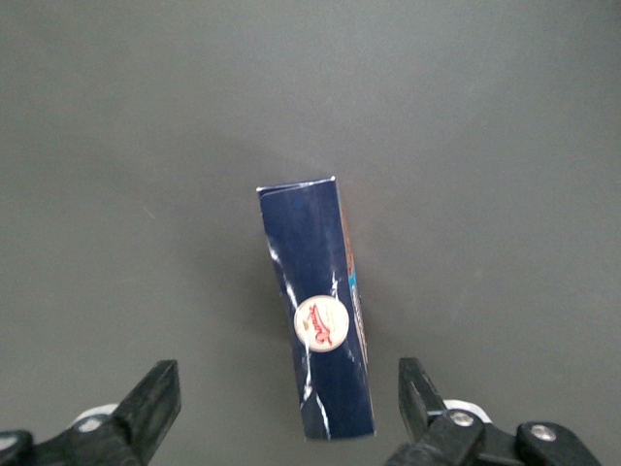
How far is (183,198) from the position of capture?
29.3 cm

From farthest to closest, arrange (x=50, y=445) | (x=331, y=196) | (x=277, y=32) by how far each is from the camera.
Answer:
(x=277, y=32), (x=331, y=196), (x=50, y=445)

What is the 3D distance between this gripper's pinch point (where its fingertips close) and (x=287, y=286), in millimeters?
36

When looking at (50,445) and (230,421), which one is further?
(230,421)

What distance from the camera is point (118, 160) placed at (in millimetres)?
291

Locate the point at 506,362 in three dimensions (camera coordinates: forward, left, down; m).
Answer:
(0.298, -0.155, 0.099)

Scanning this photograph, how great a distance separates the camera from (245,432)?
0.323 m

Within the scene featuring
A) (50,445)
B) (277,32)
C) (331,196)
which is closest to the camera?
(50,445)

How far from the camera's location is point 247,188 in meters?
0.288

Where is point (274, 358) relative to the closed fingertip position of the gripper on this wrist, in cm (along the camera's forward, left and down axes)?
(14.7, 2.0, 4.7)

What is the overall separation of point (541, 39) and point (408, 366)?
25.4cm

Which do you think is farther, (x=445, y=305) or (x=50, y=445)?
(x=445, y=305)

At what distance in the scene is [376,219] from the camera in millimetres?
286

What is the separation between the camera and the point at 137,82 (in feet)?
0.922

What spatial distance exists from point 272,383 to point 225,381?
4.0 centimetres

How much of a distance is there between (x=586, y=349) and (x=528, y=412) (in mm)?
67

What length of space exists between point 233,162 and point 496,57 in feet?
0.666

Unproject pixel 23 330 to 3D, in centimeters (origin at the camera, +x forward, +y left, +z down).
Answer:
(32.0, 24.8, 7.9)

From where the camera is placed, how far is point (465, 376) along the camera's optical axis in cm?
30.2

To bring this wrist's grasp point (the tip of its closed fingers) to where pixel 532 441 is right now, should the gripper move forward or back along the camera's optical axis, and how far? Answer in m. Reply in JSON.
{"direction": "back", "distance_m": 0.073}

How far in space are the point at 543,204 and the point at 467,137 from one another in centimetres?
7.6

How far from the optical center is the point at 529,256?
284 millimetres

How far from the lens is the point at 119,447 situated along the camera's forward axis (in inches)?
3.53

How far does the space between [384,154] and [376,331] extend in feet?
0.453

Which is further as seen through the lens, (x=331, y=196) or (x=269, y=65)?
(x=269, y=65)

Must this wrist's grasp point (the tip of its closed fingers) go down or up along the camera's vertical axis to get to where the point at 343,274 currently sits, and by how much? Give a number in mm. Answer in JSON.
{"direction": "up", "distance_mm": 35}

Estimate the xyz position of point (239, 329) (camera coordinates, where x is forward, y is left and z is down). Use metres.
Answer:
(0.308, 0.061, 0.075)
